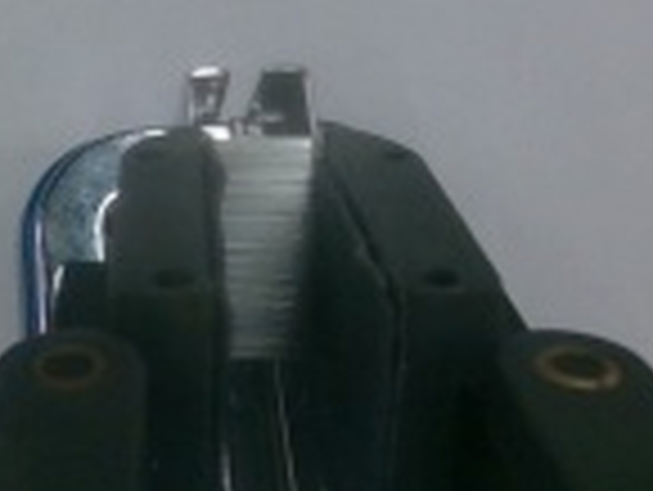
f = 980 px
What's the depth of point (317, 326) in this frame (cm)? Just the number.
9.6
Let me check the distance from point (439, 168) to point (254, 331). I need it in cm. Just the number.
7.0
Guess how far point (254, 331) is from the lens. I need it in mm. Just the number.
98
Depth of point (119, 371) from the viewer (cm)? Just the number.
6.8
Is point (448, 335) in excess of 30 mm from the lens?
Yes.
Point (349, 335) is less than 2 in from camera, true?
No.
